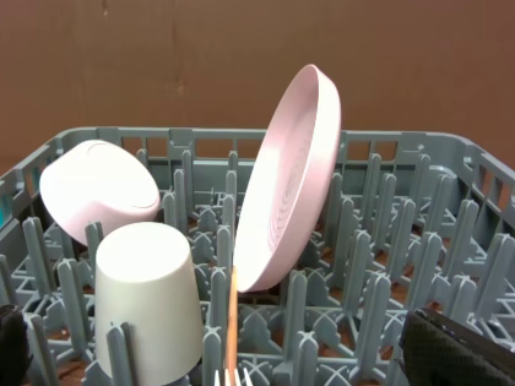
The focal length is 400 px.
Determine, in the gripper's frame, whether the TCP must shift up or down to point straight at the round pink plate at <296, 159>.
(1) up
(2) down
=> (2)
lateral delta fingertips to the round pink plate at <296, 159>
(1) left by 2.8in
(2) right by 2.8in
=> (2)
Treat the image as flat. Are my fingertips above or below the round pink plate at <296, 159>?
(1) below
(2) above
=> (1)
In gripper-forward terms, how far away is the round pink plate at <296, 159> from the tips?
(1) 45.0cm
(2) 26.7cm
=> (2)
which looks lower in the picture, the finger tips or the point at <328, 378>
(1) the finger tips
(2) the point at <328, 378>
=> (2)
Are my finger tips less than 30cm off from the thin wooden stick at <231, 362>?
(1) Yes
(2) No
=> (1)
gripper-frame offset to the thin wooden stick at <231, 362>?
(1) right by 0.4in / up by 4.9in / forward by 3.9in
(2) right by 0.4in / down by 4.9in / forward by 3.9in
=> (2)
